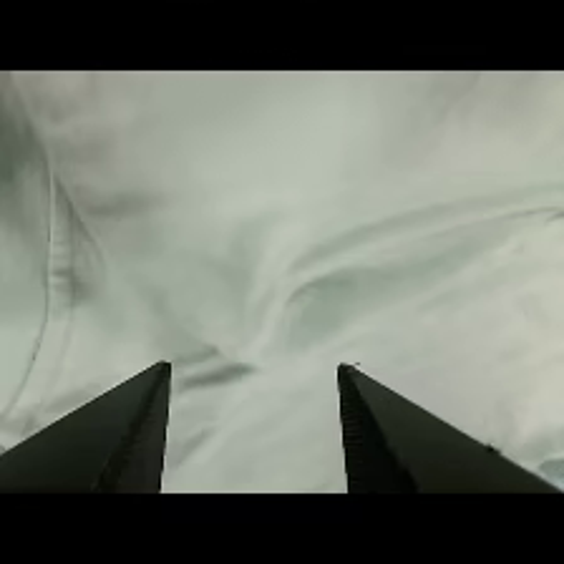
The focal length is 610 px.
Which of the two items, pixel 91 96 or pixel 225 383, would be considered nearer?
pixel 91 96

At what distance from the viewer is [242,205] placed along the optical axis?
0.19 meters

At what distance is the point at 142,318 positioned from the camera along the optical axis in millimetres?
200

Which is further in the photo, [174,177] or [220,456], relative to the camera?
[220,456]

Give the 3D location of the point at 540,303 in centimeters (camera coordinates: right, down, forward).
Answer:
(13.6, 0.6, 29.8)

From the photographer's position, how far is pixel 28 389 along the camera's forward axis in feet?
0.64

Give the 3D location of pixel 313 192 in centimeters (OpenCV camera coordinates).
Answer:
(1.7, -3.3, 20.2)

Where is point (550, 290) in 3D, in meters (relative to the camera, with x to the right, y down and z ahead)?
(0.141, 0.000, 0.296)

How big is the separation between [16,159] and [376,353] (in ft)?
0.55

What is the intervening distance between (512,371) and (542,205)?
104 millimetres

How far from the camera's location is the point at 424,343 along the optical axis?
274 millimetres

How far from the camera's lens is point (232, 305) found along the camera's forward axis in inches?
8.43

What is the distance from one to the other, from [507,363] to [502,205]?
106 mm

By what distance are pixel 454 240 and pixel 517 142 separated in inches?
1.72

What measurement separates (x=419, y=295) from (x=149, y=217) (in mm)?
126

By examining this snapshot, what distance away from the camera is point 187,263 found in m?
0.20

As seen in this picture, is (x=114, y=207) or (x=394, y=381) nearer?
(x=114, y=207)

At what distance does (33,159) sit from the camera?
158 millimetres

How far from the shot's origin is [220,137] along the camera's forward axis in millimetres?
177

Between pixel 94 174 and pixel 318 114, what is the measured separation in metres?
0.07

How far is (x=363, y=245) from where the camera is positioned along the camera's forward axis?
0.23m
